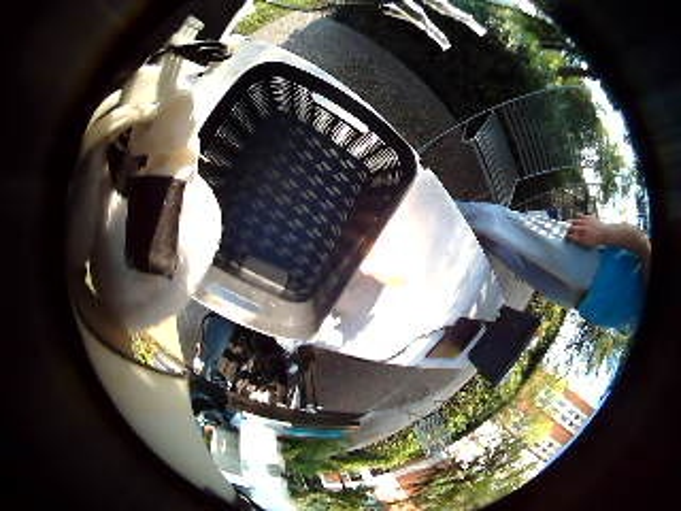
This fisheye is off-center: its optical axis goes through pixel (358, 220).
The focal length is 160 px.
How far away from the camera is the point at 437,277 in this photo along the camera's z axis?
18.88 inches

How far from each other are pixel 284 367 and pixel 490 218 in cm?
105.7

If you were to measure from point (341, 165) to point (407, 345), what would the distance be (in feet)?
2.096

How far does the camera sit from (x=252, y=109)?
0.198 m

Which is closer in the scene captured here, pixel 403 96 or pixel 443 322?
pixel 443 322

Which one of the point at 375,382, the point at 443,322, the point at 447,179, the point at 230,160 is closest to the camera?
the point at 230,160

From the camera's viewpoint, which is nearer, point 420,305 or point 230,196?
point 230,196

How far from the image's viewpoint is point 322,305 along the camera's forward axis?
25.5 cm

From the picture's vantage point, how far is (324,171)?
1.004 feet

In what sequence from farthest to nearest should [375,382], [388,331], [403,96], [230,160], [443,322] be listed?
[375,382]
[403,96]
[443,322]
[388,331]
[230,160]

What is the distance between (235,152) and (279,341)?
1.320 feet

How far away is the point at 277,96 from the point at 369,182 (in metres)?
0.244

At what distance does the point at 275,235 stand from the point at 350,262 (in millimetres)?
171

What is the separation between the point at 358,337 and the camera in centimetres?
44.3

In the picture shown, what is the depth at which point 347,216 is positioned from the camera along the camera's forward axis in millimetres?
342

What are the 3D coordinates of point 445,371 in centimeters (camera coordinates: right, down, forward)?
(130.5, 199.9, 169.1)

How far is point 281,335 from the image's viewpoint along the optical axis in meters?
0.215

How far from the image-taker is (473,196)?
3.737ft

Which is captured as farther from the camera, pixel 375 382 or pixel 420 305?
pixel 375 382

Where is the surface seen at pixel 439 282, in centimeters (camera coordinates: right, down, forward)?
(27.2, 15.4, 48.8)

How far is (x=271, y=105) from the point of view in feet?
0.725

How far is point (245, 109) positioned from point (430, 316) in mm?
751

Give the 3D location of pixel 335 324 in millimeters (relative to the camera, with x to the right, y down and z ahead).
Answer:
(-53, 213, 355)
